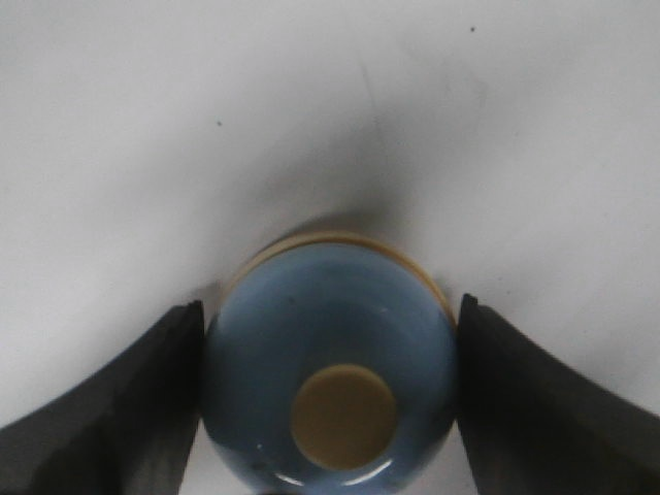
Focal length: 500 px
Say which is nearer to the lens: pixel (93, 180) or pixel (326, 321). pixel (326, 321)
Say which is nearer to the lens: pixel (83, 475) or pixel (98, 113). pixel (83, 475)
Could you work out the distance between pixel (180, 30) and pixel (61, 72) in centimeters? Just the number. 3.4
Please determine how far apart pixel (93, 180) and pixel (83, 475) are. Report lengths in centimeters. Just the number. 8.8
